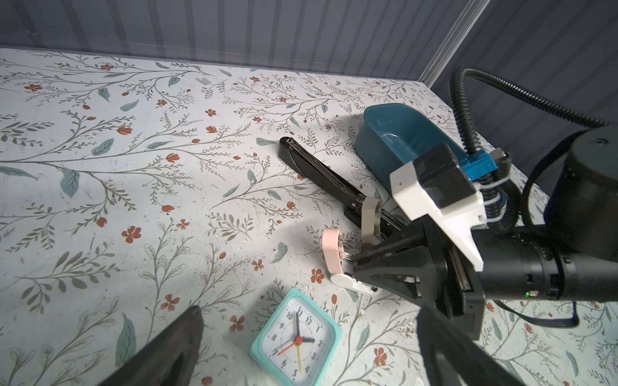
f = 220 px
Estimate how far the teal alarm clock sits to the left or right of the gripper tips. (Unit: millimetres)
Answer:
11 millimetres to the left.
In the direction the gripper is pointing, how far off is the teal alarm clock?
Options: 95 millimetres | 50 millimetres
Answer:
50 millimetres
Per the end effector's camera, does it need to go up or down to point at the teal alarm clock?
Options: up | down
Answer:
down
